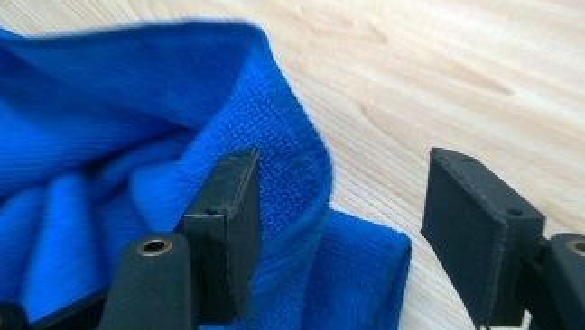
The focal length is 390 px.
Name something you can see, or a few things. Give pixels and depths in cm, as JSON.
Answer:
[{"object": "cloth", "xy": [64, 136], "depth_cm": 16.2}]

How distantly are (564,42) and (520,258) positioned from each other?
0.194m

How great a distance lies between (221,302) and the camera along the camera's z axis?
0.226ft

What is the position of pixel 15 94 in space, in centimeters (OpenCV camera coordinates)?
(-10.7, -2.7, 15.5)

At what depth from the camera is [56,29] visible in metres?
0.260

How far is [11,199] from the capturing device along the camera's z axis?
6.26 inches

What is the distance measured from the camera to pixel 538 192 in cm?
16.0

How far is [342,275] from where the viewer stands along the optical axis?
142 mm

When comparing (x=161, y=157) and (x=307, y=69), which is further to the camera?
(x=307, y=69)

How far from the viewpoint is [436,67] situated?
0.674 ft

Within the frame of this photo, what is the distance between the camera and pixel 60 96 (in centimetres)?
15.4

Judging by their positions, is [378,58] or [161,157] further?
[378,58]

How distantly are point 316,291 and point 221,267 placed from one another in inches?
3.21

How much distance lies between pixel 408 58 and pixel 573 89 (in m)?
0.082

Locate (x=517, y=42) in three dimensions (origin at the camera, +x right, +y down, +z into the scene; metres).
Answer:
(0.125, -0.068, 0.210)

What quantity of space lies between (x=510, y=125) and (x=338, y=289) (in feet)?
0.374

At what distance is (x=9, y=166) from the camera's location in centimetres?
15.5

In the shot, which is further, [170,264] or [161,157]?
[161,157]
